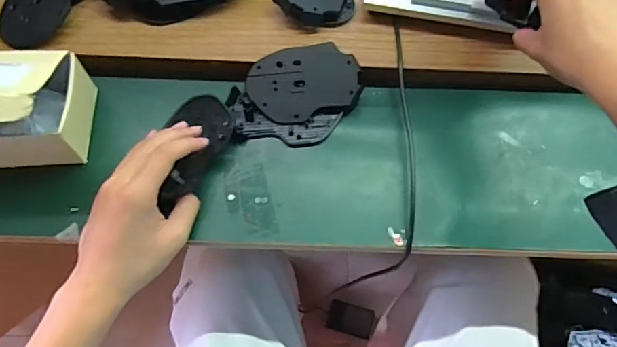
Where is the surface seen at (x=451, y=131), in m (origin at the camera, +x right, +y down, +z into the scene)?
(0.148, -0.044, 0.478)

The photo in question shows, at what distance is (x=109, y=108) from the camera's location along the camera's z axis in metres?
0.482

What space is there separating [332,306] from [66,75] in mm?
814

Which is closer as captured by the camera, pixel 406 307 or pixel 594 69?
pixel 594 69

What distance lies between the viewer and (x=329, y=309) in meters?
1.073

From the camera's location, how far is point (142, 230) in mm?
383

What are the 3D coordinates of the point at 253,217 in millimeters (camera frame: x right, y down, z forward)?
(-51, 41, 437)

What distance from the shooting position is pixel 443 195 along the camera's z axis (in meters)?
0.462

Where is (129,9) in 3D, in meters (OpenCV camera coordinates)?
(-0.183, -0.168, 0.471)

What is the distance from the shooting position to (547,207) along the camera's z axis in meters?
0.451

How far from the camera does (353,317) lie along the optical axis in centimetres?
107.7

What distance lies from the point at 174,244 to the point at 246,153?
0.372 ft

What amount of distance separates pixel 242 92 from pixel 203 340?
0.295 meters

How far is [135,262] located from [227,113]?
16.7cm

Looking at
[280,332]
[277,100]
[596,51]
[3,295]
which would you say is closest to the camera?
[596,51]

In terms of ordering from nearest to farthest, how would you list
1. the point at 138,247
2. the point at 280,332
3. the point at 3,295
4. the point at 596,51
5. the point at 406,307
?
the point at 596,51, the point at 138,247, the point at 280,332, the point at 406,307, the point at 3,295

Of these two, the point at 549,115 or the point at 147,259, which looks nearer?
the point at 147,259

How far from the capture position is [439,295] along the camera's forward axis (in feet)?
1.882

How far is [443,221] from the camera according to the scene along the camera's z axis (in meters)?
0.456

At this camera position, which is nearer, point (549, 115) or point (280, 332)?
point (549, 115)

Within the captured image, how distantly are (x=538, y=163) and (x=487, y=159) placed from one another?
2.03 inches

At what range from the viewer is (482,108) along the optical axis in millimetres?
488

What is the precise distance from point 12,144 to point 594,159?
0.552 m
